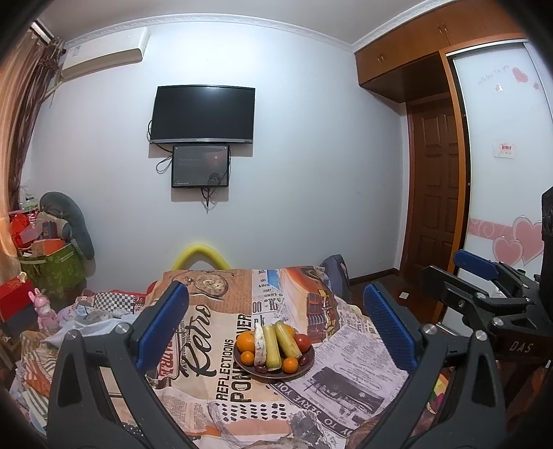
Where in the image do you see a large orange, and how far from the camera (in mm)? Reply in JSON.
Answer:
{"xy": [244, 341], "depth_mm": 431}

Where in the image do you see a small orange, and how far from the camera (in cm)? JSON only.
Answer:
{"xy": [247, 357], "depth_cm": 39.4}

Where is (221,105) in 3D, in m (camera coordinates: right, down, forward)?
(-0.388, -0.815, 1.280)

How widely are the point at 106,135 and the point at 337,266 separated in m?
2.078

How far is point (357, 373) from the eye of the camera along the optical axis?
1.207 ft

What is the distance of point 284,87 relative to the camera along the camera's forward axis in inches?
57.84

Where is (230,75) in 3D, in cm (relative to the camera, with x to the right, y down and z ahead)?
(-35.7, -112.9, 131.6)

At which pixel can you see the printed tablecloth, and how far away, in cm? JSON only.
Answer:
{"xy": [221, 332], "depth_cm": 52.3}

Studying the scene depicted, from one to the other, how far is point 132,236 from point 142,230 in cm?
8.8

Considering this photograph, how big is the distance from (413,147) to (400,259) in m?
1.276

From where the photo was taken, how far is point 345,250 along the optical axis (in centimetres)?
191.7

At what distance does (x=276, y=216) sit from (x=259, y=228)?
0.162 metres

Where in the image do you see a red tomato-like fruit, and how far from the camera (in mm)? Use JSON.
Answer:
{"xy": [302, 341], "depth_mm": 453}

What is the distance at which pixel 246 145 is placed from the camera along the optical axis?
1.463 m

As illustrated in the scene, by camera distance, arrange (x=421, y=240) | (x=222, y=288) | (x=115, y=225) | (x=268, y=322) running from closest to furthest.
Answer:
1. (x=268, y=322)
2. (x=222, y=288)
3. (x=115, y=225)
4. (x=421, y=240)

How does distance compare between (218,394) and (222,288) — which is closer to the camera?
(218,394)

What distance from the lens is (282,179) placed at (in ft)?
5.224

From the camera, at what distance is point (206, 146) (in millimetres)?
1300

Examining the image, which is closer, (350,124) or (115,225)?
(115,225)

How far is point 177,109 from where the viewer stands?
1.183 metres

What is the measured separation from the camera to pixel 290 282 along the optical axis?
790 millimetres
